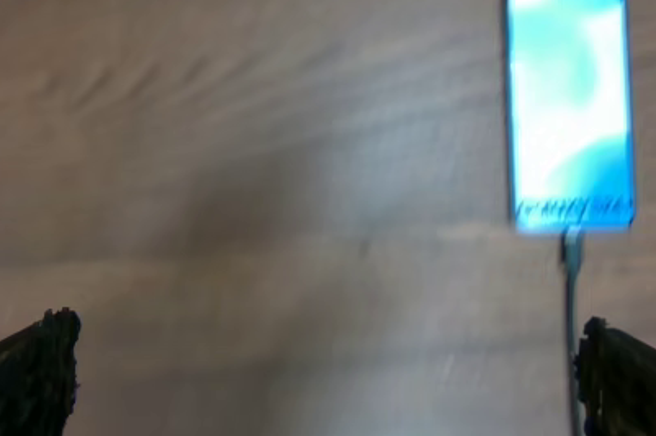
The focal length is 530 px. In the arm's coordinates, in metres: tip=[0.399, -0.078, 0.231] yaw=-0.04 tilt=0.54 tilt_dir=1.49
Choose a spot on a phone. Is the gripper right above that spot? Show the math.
Phone: at (570, 129)
Spot straight below the gripper: (320, 248)
Gap right in the picture: about 0.153 m
Gap up in the picture: about 0.075 m
Picture right, in the arm's axes = (cos(yaw), sin(yaw)) = (cos(-0.04), sin(-0.04)) = (0.999, -0.040)
Picture up, in the arm's axes = (-sin(yaw), cos(yaw)) = (0.040, 0.999)
Move = gap right * picture right + gap up * picture up = 0.153 * (0.999, -0.040) + 0.075 * (0.040, 0.999) = (0.156, 0.069) m
Target = tip + move = (0.399, -0.078) + (0.156, 0.069) = (0.555, -0.009) m
Length of the move = sqrt(0.156^2 + 0.069^2) = 0.171 m
Lined up (within 0.02 m)? 0.171 >= 0.02, so no
